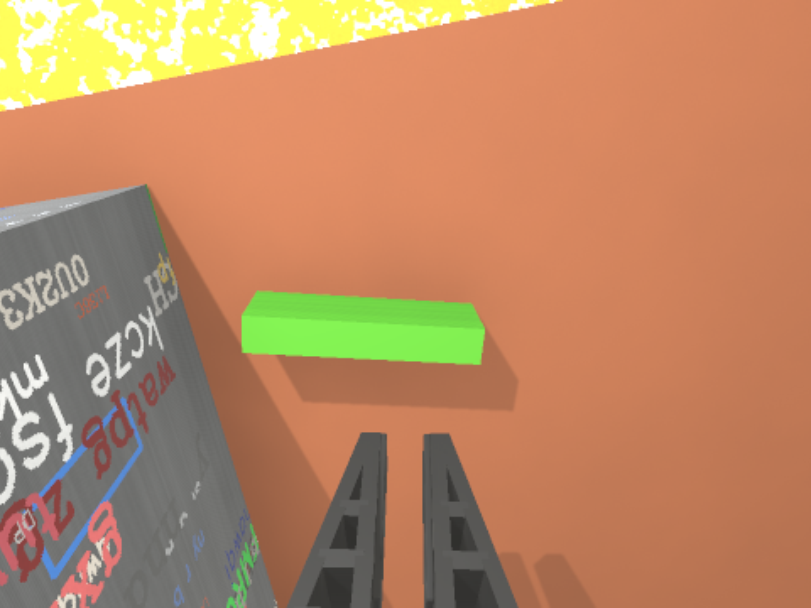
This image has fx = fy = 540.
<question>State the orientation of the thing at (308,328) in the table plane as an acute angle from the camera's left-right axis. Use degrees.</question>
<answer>5</answer>
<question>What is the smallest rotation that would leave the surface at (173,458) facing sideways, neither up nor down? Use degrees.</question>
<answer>0</answer>
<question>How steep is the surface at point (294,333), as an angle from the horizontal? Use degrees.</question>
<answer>0</answer>
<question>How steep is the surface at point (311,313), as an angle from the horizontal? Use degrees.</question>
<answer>88</answer>
